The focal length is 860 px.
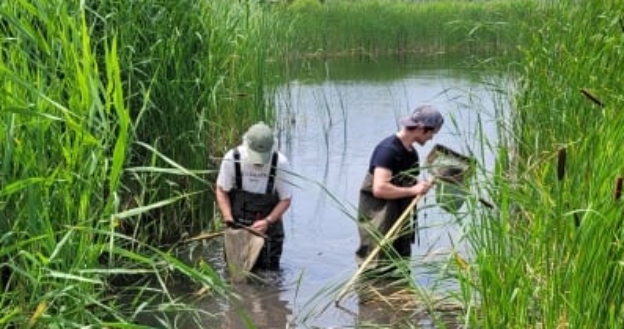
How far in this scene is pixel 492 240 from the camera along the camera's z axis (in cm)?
306

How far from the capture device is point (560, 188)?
9.43 feet

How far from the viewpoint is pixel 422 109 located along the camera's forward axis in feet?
19.0

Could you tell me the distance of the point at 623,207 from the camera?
2.07 m

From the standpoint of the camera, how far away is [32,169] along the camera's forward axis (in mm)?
3181

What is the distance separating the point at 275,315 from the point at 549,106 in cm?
216

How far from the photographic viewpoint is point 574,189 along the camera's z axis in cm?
306

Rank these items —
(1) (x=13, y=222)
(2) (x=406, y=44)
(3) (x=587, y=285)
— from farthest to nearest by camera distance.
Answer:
1. (2) (x=406, y=44)
2. (1) (x=13, y=222)
3. (3) (x=587, y=285)

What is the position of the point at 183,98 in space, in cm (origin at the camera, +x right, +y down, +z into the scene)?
(-88, -45, 600)

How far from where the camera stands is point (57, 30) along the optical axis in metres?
3.47

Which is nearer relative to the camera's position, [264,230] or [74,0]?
[74,0]

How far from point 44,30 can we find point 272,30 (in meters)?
7.16

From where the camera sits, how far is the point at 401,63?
2160 centimetres

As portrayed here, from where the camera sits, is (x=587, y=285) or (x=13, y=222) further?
(x=13, y=222)

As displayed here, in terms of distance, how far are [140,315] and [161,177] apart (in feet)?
3.48

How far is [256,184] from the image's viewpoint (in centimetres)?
584

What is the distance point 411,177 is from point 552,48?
172cm

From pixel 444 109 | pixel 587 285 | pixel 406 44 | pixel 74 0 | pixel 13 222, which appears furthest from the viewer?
pixel 406 44

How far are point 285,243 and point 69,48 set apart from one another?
13.0 ft

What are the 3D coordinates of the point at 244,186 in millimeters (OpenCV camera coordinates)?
(-453, 150, 5858)

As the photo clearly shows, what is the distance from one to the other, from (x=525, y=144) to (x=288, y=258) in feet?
6.60

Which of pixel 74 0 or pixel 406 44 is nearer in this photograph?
pixel 74 0

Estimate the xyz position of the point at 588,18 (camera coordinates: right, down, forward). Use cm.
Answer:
(189, -100, 582)
